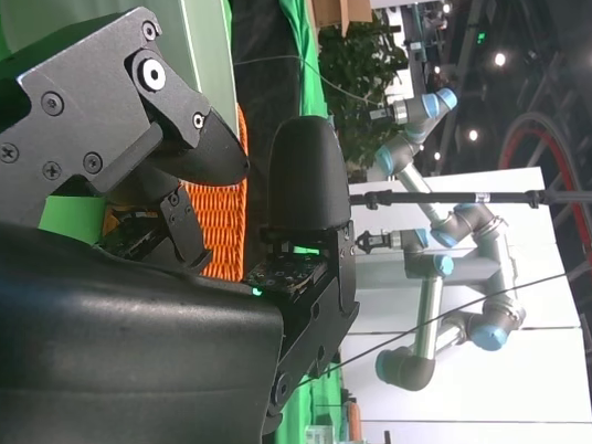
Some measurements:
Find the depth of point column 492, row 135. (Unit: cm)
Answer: 529.1 centimeters
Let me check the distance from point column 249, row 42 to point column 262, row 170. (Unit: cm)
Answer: 39.2 centimeters
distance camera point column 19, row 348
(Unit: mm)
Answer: 54 millimeters
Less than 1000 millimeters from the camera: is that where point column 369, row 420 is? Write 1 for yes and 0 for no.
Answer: 0
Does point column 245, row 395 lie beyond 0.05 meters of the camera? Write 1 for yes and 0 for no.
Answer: 1
